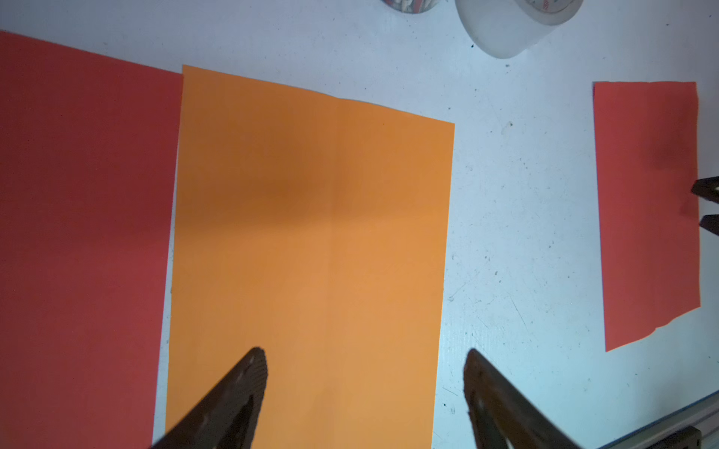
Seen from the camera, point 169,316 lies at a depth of 16.4 centimeters.
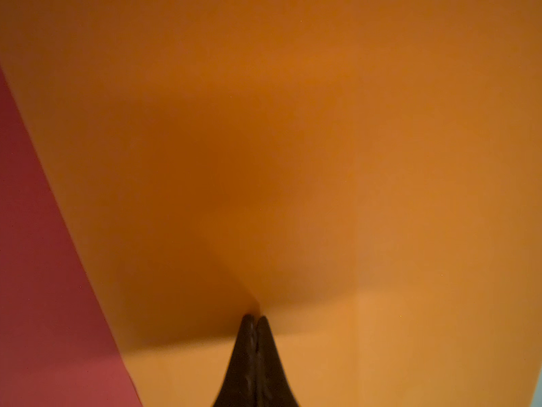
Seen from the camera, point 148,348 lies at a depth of 9.0 centimeters.
